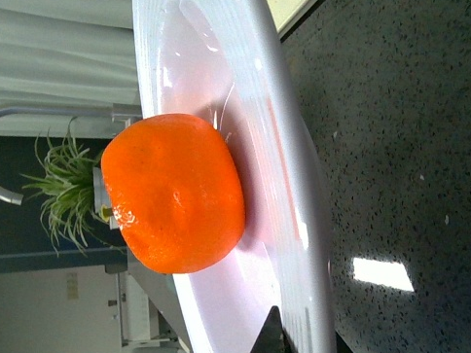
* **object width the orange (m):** 0.049
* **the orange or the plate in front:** orange
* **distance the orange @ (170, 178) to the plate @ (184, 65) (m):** 0.065
